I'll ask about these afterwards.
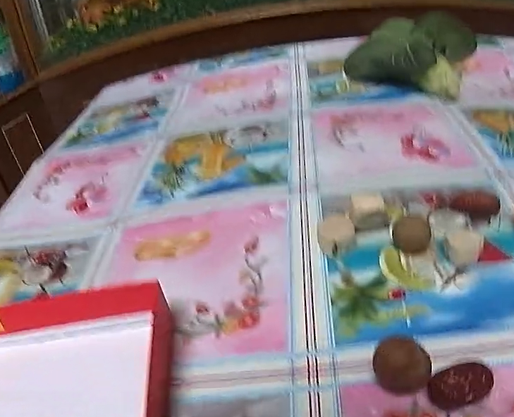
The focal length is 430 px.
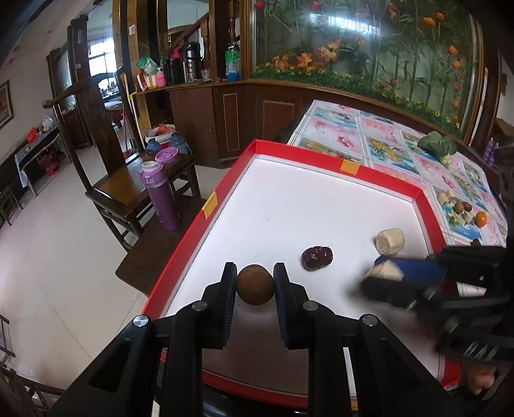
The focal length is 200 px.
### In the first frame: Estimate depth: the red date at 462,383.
159 mm.

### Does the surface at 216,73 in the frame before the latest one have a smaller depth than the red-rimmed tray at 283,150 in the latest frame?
No.

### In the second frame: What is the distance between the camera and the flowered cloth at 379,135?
431 mm.

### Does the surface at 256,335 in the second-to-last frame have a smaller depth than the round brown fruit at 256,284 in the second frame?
No.

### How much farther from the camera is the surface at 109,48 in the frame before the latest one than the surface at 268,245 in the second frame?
1084 mm.

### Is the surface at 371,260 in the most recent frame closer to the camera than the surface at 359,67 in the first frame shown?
Yes.

